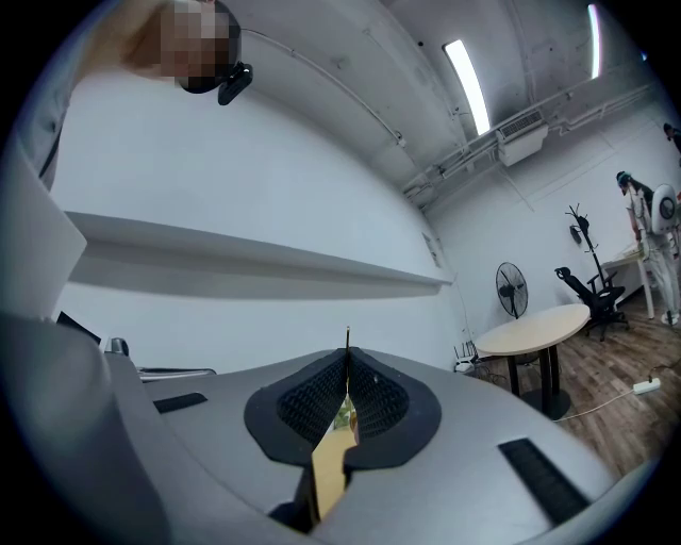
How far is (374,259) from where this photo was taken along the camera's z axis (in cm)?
90.4

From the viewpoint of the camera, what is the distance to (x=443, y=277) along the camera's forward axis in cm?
199.9

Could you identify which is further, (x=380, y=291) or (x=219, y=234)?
(x=380, y=291)

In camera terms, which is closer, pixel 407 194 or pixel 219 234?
pixel 219 234

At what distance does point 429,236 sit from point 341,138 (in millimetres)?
1904

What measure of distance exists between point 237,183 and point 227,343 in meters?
0.56

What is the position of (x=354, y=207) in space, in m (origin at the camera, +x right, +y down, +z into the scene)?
(0.072, -0.417, 1.021)

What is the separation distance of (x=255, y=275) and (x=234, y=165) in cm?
45.6

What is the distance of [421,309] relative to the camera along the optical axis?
1.50 meters

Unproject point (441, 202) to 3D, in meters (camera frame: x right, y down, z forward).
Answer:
(1.899, -1.314, 2.733)

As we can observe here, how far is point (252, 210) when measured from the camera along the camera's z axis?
49.7 centimetres

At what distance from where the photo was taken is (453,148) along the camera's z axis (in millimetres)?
1785

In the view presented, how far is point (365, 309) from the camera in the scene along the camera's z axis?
3.080 ft

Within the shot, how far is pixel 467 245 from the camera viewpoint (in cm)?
234.8

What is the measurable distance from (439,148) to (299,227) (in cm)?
253.2

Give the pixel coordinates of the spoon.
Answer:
(348, 344)

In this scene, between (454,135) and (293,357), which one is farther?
(454,135)

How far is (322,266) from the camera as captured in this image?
2.537 ft
